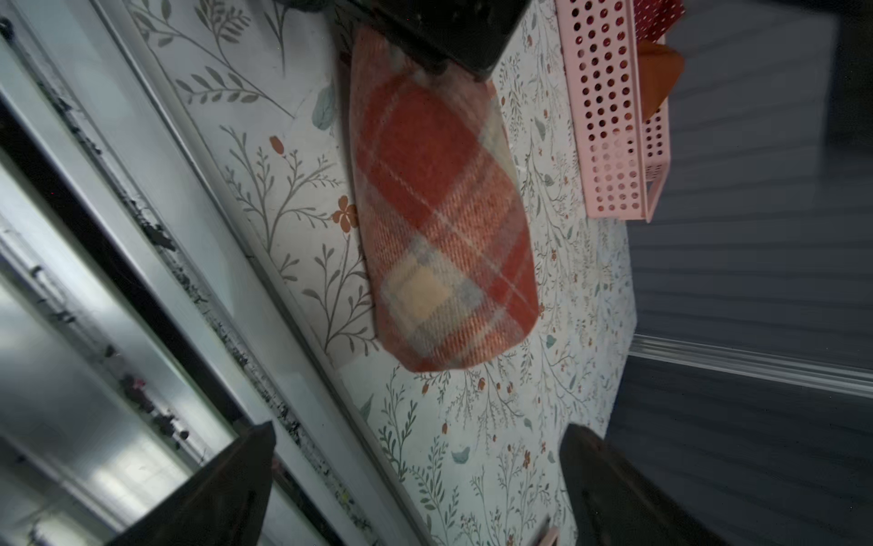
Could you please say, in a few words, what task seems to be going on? Picking up or placing a plaid cloth
how far to the point located at (444, 213) from the fingertips
Use inches. A rough figure will do. Write numbers in words. Four inches.
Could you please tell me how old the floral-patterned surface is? I can't tell from the photo
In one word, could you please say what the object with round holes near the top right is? Basket
